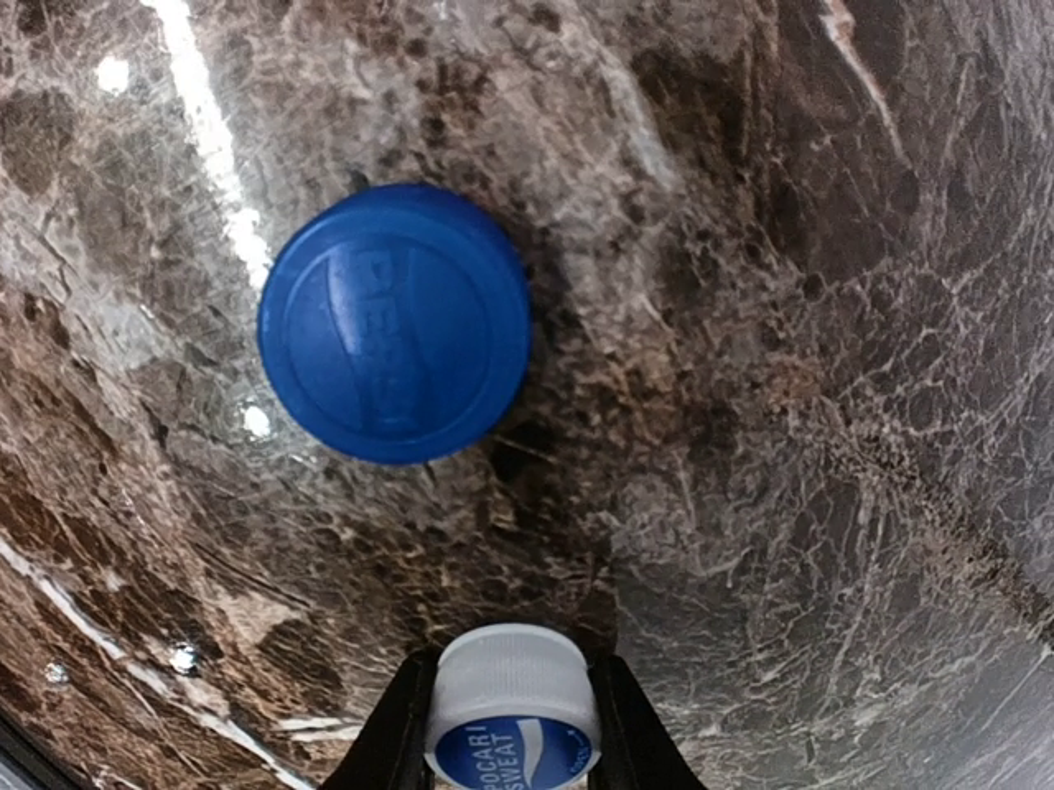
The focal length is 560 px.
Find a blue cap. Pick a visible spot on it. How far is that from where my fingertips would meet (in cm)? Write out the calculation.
Where the fingertips would meet: pixel (513, 681), depth ≈ 9.4 cm
Blue cap: pixel (392, 328), depth ≈ 5.7 cm
Ahead = object depth − fingertip depth = 5.7 − 9.4 = -3.7 cm
Right of the fingertips ≈ -1.3 cm
Down from the fingertips ≈ -5.9 cm
Distance = √(ahead² + right² + down²) = √((-3.7)² + (-1.3)² + (-5.9)²) = 7.1 cm
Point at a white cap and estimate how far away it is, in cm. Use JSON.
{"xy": [514, 724], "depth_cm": 6.9}
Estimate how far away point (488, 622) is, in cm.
8.8
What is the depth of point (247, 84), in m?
0.054
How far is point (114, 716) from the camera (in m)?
0.103
